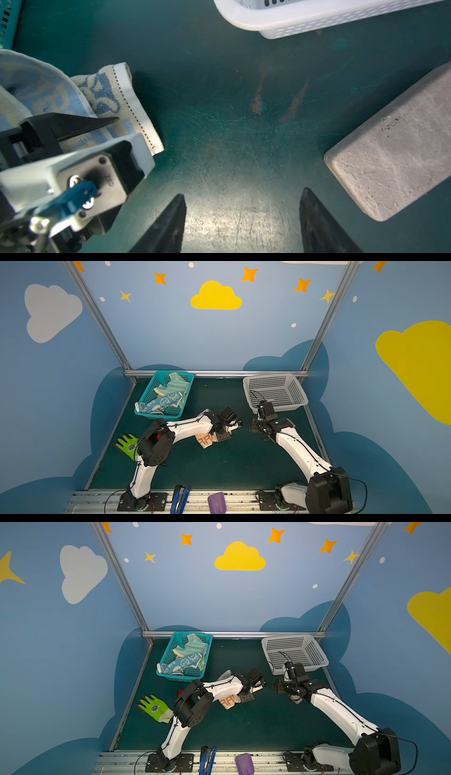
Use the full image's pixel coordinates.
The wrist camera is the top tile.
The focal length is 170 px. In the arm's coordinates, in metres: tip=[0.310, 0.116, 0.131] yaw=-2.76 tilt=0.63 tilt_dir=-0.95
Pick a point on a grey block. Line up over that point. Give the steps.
Grey block: pixel (407, 138)
Going straight down, the gripper lands at: (249, 162)
Gap right in the image ≈ 0.147 m
Gap up in the image ≈ 0.028 m
Image right, in the arm's axes = (cos(yaw), sin(yaw)) = (cos(-2.76), sin(-2.76)) = (-0.928, -0.372)
Image up, in the arm's axes = (-sin(yaw), cos(yaw)) = (0.372, -0.928)
Move = gap right · image right + gap up · image up = 0.147 · (-0.928, -0.372) + 0.028 · (0.372, -0.928) = (-0.126, -0.081) m
Goal = tip + move = (0.310, 0.116) + (-0.126, -0.081) = (0.184, 0.035) m
Length of the move = √((-0.126)² + (-0.081)²) = 0.150 m
Already lined up (within 0.02 m)? 0.150 ≥ 0.02, so no
